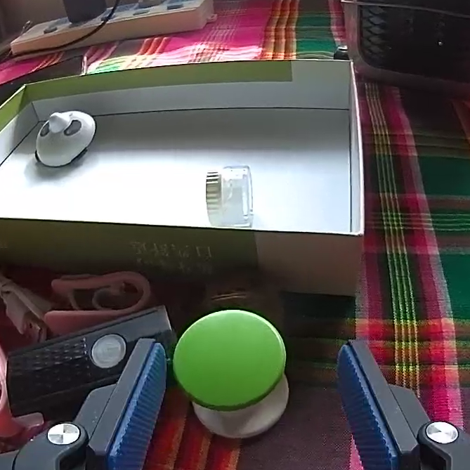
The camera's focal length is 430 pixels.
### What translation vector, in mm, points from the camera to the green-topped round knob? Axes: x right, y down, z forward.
(-5, 32, 123)

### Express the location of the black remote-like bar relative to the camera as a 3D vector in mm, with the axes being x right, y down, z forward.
(-55, 40, 134)

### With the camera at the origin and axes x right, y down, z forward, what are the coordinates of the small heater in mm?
(114, -151, 227)

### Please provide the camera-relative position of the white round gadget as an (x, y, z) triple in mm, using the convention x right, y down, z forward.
(-114, -65, 249)

